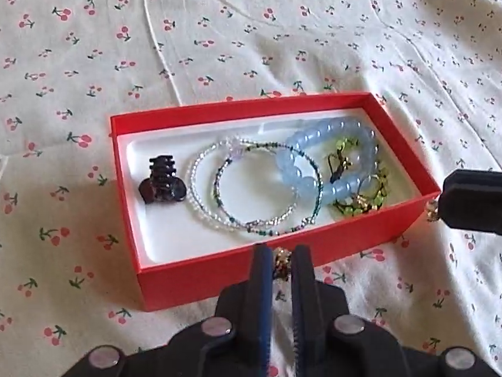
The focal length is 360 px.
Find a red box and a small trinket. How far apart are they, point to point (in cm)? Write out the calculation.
Red box: at (169, 284), depth ≈ 15.4 cm
Small trinket: at (166, 188), depth ≈ 17.1 cm
Offset across the image ≈ 4.3 cm
Depth offset = 17.1 − 15.4 = 1.7 cm
Distance = √(offset across the image² + depth offset²) = √(4.3² + 1.7²) = 4.6 cm
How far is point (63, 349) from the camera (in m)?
0.144
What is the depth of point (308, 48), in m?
0.338
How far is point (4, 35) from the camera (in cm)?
24.1
